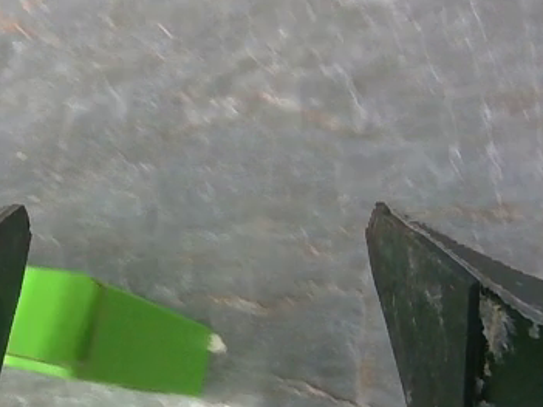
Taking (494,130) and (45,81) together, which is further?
(45,81)

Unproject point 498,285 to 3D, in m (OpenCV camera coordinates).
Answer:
(0.035, 0.012, 0.099)

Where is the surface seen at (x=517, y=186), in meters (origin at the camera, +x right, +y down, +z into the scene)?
(0.084, -0.006, 0.218)

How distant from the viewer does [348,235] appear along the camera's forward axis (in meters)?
0.227

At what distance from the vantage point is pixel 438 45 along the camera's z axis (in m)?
0.244

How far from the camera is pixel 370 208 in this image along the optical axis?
9.00 inches

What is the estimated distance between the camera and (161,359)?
19.1cm

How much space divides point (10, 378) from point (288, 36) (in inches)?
7.32

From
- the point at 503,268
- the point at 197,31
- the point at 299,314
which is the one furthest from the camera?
the point at 197,31

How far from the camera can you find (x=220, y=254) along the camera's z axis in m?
0.238

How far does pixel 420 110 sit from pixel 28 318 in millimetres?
159

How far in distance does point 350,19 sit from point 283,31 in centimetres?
2.9

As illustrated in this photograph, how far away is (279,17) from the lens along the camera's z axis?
0.269m

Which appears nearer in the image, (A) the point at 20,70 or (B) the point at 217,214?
(B) the point at 217,214

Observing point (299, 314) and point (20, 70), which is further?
point (20, 70)

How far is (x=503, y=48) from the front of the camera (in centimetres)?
23.6

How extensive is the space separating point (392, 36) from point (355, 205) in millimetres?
74

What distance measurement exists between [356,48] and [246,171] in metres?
0.069

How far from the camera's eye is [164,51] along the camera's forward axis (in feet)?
0.918

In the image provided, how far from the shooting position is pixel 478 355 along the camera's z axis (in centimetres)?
9.9

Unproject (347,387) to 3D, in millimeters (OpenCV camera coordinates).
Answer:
(24, 60, 210)

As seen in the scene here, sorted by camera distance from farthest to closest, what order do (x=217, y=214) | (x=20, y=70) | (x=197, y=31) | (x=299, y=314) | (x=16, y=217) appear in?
(x=20, y=70) → (x=197, y=31) → (x=217, y=214) → (x=299, y=314) → (x=16, y=217)

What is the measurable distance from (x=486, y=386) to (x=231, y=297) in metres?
0.142
